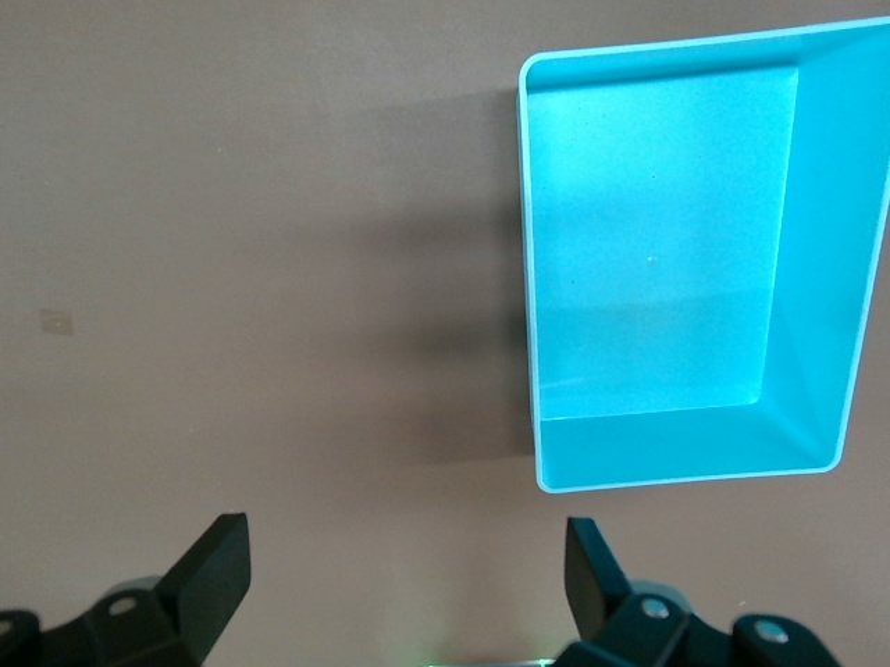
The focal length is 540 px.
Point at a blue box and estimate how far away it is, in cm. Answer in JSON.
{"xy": [705, 174], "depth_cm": 44.3}
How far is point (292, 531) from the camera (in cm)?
57.0
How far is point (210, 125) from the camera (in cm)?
43.3
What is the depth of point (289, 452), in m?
0.537
